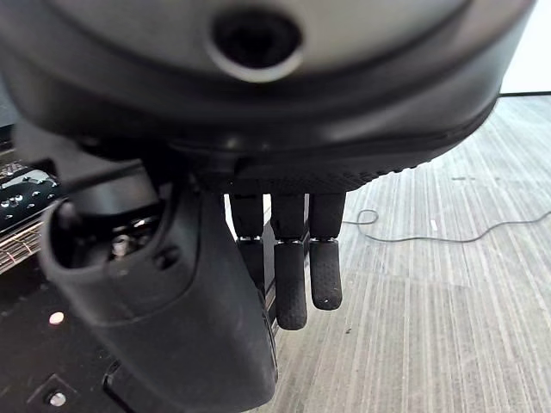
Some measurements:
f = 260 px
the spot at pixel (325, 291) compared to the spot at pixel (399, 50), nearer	The spot at pixel (399, 50).
